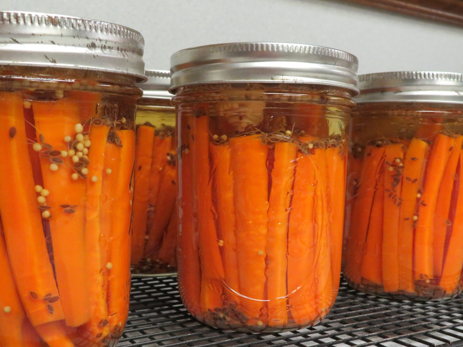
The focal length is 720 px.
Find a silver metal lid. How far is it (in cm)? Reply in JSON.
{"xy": [264, 65], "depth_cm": 35.4}
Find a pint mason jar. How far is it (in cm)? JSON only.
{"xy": [262, 180], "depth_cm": 36.6}
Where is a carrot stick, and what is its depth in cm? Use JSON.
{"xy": [20, 209], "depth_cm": 31.2}
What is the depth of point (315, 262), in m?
0.39
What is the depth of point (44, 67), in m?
0.30
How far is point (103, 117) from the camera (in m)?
0.33
